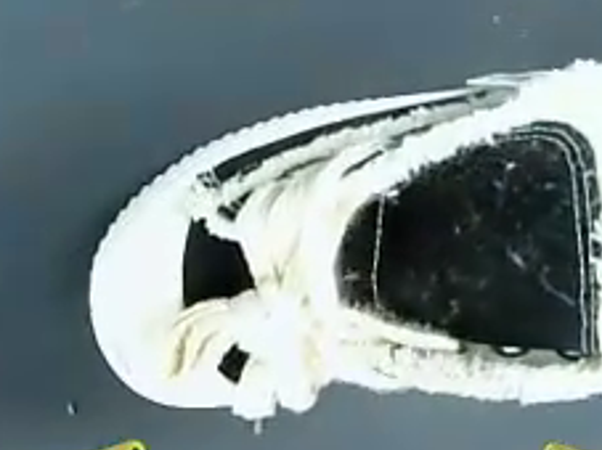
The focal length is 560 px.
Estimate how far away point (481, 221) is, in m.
0.135
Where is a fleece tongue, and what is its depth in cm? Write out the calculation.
Pixel: (476, 255)
Opposite edges: (463, 339), (474, 149)
Size in the image = sqrt((474 - 463)^2 + (339 - 149)^2) = 190 px
Real size ≈ 5.0 cm
Distance = focal length * real size / size in the image = 560 * 5.0 / 190 = 14.7 cm
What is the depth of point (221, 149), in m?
0.205
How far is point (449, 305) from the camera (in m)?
0.145
